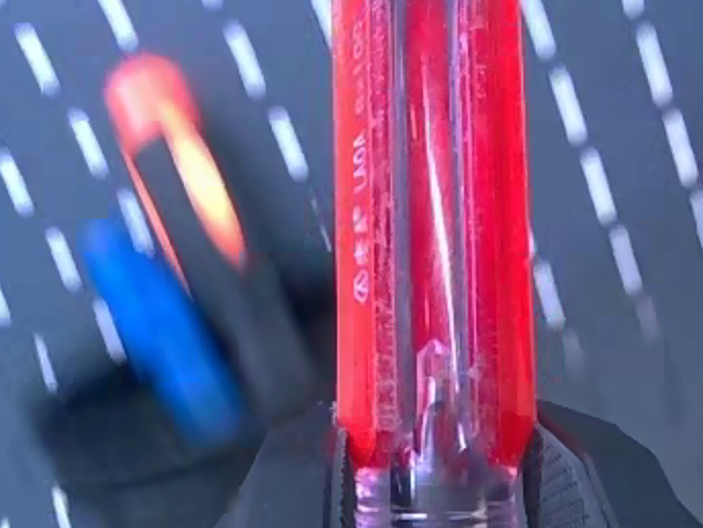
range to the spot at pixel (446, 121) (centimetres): 9.4
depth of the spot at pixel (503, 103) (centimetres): 9.7
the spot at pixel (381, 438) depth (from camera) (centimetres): 9.0
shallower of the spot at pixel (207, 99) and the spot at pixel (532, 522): spot at pixel (532, 522)
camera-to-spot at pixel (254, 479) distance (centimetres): 7.9
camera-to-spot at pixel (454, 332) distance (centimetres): 8.9
